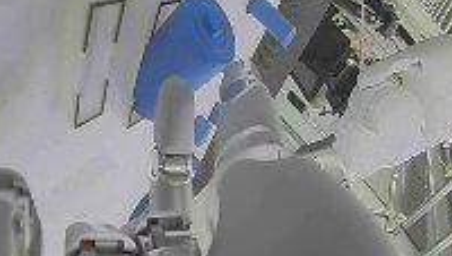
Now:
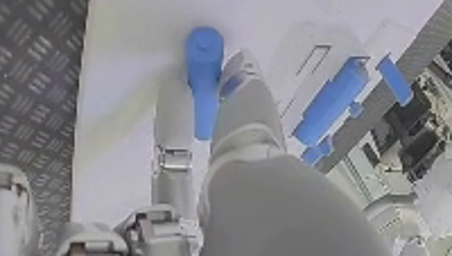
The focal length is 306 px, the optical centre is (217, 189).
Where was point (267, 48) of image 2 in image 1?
[34, 30]
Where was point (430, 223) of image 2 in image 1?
[350, 164]
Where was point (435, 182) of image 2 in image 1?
[351, 118]
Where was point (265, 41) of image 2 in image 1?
[23, 24]
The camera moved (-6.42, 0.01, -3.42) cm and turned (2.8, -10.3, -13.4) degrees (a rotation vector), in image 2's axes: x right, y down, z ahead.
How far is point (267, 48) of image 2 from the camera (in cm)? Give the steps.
Same point in image 1: (34, 30)
Lens distortion: too large to triangulate
Estimated depth ≈ 14.6 cm
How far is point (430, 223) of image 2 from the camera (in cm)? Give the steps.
Same point in image 1: (350, 164)
Lens distortion: too large to triangulate
Estimated depth ≈ 36.1 cm
